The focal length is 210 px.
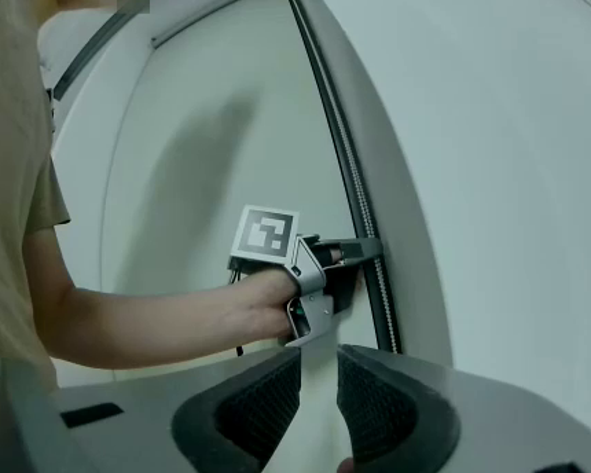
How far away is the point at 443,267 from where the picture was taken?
93 millimetres

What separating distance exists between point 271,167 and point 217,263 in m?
0.227

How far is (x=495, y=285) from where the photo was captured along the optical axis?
0.080m

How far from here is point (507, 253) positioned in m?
0.080

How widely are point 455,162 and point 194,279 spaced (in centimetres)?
43.6

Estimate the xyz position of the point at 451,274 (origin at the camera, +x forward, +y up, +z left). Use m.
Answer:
(0.090, -0.019, -0.081)

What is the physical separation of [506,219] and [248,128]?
0.522 metres

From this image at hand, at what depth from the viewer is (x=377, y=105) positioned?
5.38 inches

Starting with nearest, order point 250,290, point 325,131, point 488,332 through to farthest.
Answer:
1. point 488,332
2. point 250,290
3. point 325,131

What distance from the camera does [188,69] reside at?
634mm

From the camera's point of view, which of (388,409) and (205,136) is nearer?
(388,409)

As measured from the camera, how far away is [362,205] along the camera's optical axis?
1.131 feet

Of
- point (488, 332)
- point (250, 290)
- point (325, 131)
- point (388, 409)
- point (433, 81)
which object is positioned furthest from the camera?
point (325, 131)

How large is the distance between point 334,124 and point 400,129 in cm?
32.9

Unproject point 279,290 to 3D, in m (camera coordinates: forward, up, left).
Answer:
(0.201, -0.053, 0.016)

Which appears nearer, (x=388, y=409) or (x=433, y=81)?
(x=388, y=409)

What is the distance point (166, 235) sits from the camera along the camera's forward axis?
0.431 meters

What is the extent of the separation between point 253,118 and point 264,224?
0.388m

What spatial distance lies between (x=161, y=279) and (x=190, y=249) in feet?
0.317

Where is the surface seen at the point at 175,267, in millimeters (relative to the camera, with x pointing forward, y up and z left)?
(408, -63, 253)

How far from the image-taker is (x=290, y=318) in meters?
0.208

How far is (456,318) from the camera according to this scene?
0.085 m
